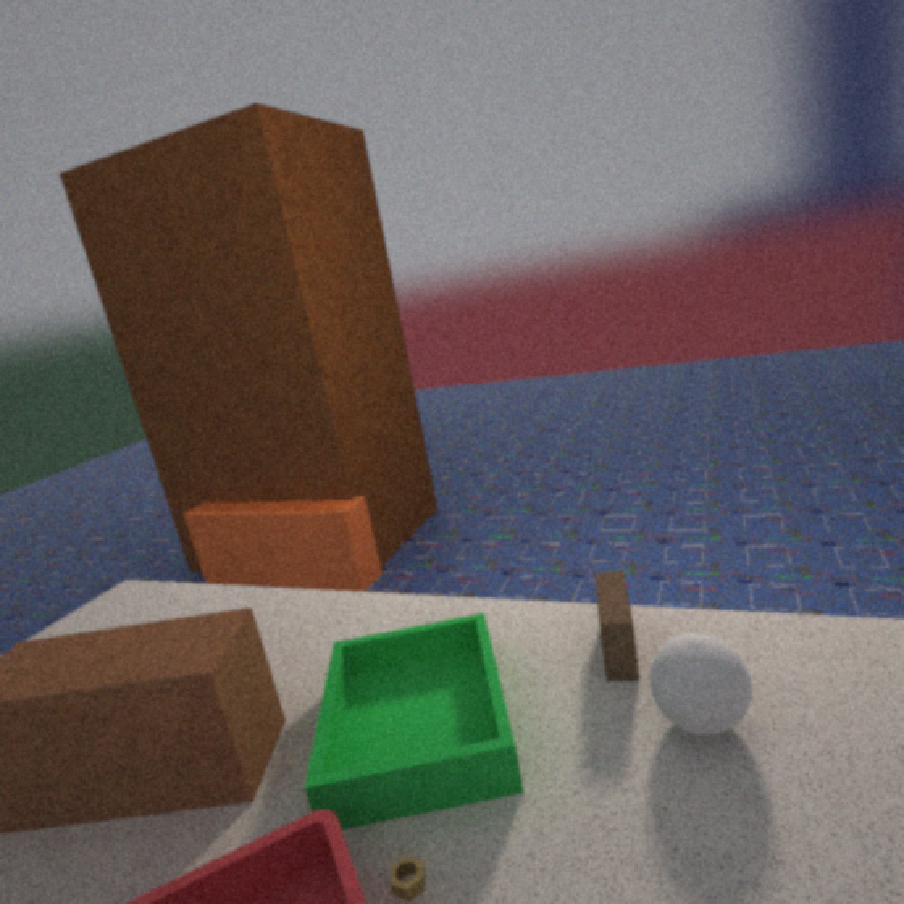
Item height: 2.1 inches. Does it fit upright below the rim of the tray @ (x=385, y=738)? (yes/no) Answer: no
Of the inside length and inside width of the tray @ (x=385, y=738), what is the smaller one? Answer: 4.0 inches
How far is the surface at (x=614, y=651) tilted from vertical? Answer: 0 degrees
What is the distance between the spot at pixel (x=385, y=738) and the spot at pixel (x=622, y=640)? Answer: 6.7 inches
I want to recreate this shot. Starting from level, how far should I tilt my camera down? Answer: 16 degrees
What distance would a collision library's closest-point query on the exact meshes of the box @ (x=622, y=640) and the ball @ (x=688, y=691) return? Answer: 0.9 inches
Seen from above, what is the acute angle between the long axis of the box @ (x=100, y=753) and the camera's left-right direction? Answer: 1 degree
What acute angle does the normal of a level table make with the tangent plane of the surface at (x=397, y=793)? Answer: 0 degrees
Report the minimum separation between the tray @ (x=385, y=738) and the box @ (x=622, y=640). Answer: 2.9 inches
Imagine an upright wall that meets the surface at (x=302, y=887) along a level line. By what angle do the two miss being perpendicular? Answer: 0 degrees
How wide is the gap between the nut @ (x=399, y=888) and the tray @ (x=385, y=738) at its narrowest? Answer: 1.2 inches
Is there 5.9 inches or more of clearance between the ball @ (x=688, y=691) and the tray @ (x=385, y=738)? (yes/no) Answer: no
